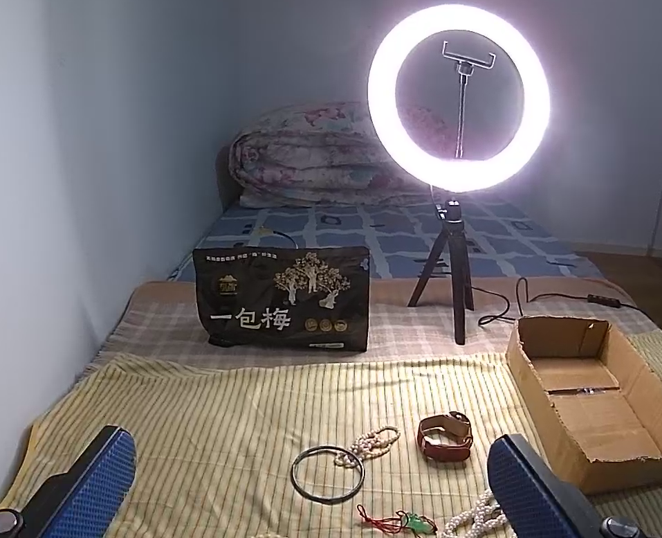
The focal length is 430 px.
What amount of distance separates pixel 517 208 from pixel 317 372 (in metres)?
1.192

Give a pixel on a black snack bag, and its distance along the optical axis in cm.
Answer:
(283, 307), 57.0 cm

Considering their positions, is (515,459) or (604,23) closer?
(515,459)

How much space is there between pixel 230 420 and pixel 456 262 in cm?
38.5

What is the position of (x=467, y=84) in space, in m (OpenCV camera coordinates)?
(0.187, -0.254, 0.527)

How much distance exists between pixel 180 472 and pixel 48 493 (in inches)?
13.92

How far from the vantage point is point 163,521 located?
1.033ft

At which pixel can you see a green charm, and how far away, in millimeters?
[398,521], 327 millimeters

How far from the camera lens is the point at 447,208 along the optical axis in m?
0.601

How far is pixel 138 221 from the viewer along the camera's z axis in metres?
0.745

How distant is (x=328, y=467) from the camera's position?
1.280 feet

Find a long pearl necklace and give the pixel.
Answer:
(476,530)

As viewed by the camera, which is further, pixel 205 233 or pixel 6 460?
pixel 205 233

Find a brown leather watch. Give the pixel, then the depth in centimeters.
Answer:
[445, 438], 42.0 centimeters

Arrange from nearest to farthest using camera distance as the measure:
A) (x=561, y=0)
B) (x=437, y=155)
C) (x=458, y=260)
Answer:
(x=437, y=155) < (x=458, y=260) < (x=561, y=0)

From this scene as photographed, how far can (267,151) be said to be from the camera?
1.282 meters

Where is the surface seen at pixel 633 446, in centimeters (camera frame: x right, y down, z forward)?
(35.1, 18.9, 36.5)

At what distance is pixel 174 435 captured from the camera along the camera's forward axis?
415 millimetres

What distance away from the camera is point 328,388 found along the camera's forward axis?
0.502m

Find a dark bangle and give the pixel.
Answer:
(327, 475)

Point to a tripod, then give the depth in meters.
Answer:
(454, 235), 0.607 meters

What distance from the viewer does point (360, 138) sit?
128.0 cm

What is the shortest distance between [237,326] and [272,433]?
191 millimetres
